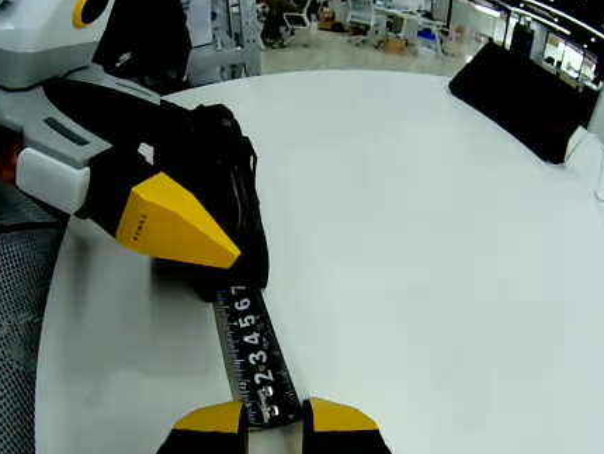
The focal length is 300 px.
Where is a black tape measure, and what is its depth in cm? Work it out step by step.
Pixel: (254, 360)
Edge pixels: (227, 367), (280, 348)
Size in pixels = √((280 - 227)² + (367 - 348)²) = 56 px
True size ≈ 2.5 cm
Depth = focal length · true size / size in pixels = 300 · 2.5 / 56 = 13.4 cm
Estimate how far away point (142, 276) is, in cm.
17.1
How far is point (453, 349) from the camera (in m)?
0.131
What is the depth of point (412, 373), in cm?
12.6
